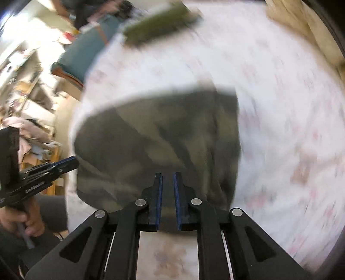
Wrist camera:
The real-world distance between point (227, 101) and the teal chair near (86, 53) is approximately 66.4cm.
The teal chair near (86, 53) is at a depth of 44.1cm.
The distance from the camera to point (127, 54) is 38.7cm.
Relative to the camera, point (194, 143) sits at a depth of 19.2cm.
Point (174, 143) has a depth from the camera of 20.6cm.
Relative to the camera, point (221, 159) sits at a depth of 17.0cm.
